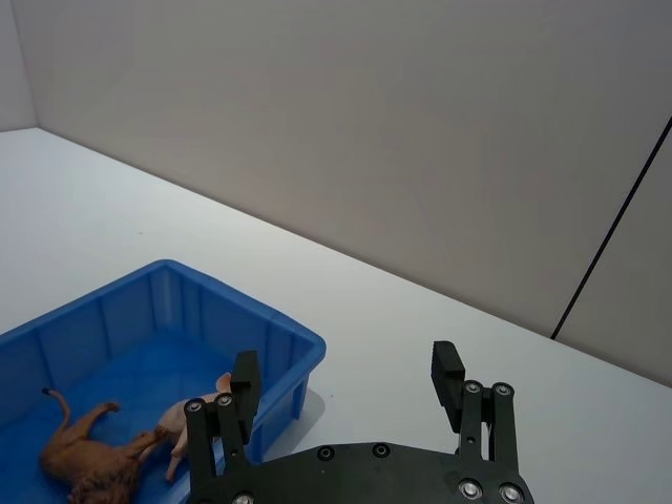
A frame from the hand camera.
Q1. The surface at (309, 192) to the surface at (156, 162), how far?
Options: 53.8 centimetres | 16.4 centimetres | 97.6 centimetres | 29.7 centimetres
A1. 29.7 centimetres

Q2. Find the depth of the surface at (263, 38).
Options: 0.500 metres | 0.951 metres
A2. 0.500 metres

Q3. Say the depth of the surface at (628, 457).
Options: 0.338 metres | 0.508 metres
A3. 0.338 metres

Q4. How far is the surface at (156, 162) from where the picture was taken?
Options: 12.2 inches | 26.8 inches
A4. 26.8 inches

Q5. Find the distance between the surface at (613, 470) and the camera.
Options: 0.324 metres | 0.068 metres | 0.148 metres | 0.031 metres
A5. 0.324 metres

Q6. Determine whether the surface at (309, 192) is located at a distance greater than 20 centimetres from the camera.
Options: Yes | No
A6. Yes

